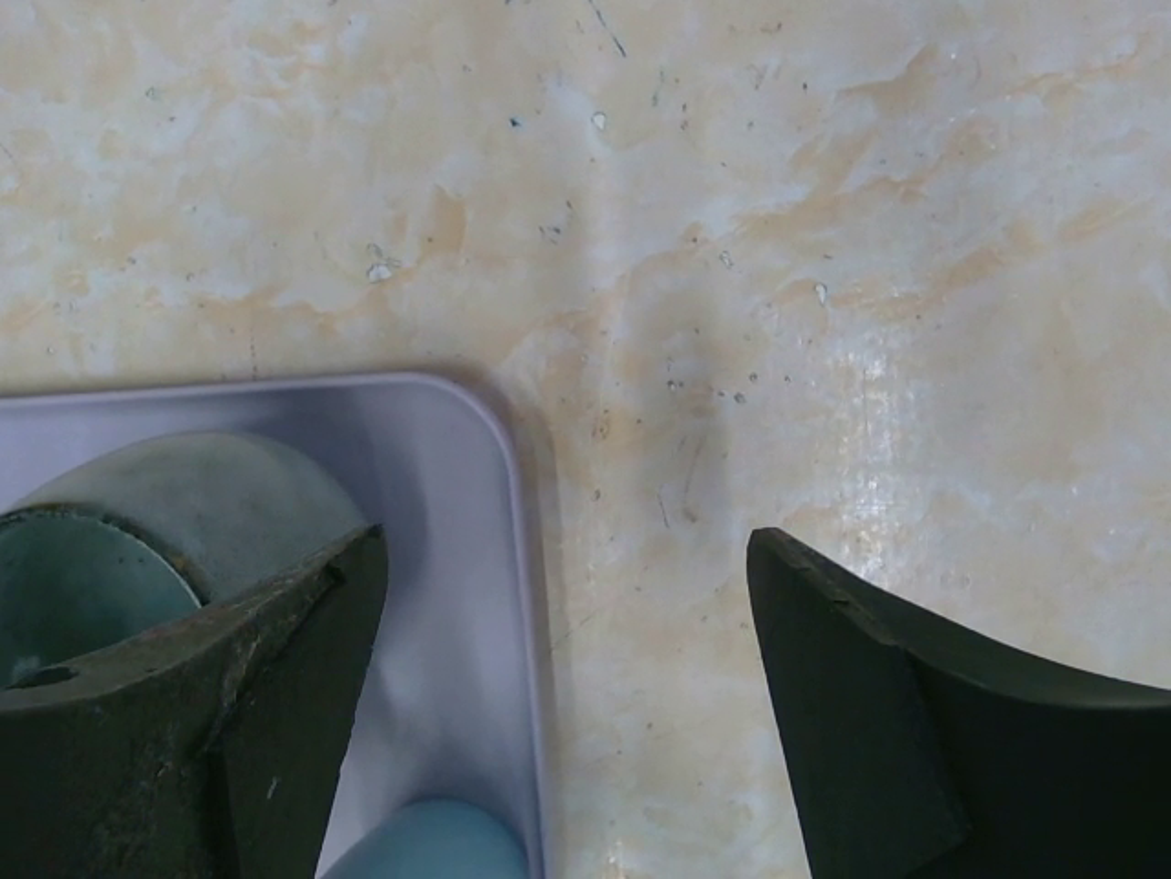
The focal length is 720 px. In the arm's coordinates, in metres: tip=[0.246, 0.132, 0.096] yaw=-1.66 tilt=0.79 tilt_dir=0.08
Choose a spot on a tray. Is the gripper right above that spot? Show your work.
Tray: pixel (449, 713)
Going straight down, the gripper lands at: (613, 484)
Offset right in the picture: about -0.056 m
Offset up in the picture: about -0.082 m
Picture right, in the arm's axes = (cos(yaw), sin(yaw)) = (cos(-1.66), sin(-1.66)) = (-0.089, -0.996)
Picture up, in the arm's axes = (-sin(yaw), cos(yaw)) = (0.996, -0.089)
Move = offset right * picture right + offset up * picture up = -0.056 * (-0.089, -0.996) + (-0.082) * (0.996, -0.089) = (-0.077, 0.063) m
Goal = tip + move = (0.246, 0.132) + (-0.077, 0.063) = (0.169, 0.195) m
Length of the move = sqrt((-0.077)^2 + 0.063^2) = 0.099 m
Lined up (within 0.02 m)? 0.099 >= 0.02, so no
